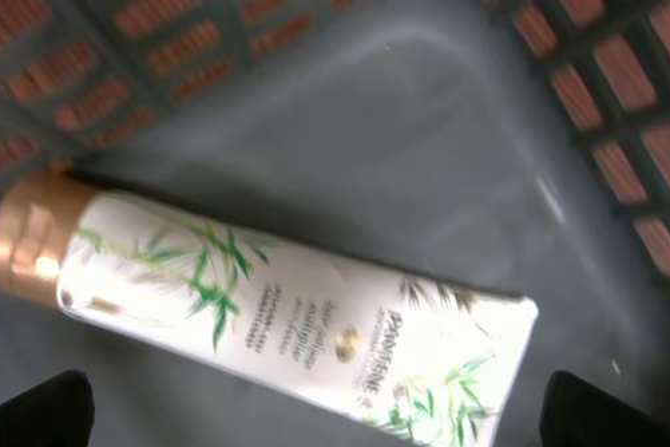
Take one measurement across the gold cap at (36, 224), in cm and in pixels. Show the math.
Actual size ~ 4.5 cm
Opposite edges: (12, 294), (55, 174)
Size in pixels = sqrt((55 - 12)**2 + (294 - 174)**2) = 127 px
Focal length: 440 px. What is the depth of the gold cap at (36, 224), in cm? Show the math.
Depth = focal length * actual size / size in pixels = 440 * 4.5 / 127 = 15.6 cm
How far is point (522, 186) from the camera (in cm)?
20.2
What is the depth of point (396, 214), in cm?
19.9
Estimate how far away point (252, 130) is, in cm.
19.7
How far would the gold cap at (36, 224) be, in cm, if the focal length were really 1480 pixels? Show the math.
Depth = focal length * actual size / size in pixels = 1480 * 4.5 / 127 = 52.4 cm
